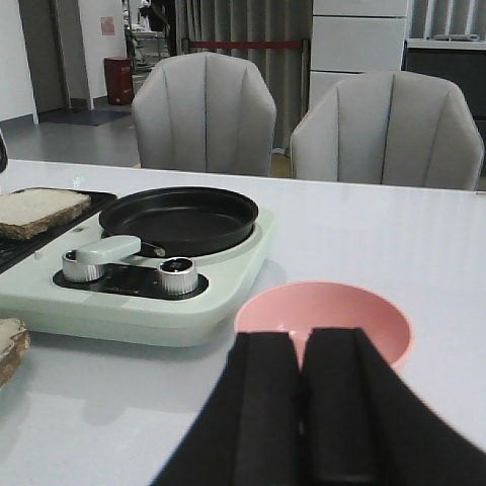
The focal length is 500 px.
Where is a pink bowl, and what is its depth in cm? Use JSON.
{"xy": [295, 308], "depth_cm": 42.4}
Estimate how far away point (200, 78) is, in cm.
178.4
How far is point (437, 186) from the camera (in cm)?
125.0
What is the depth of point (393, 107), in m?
1.322
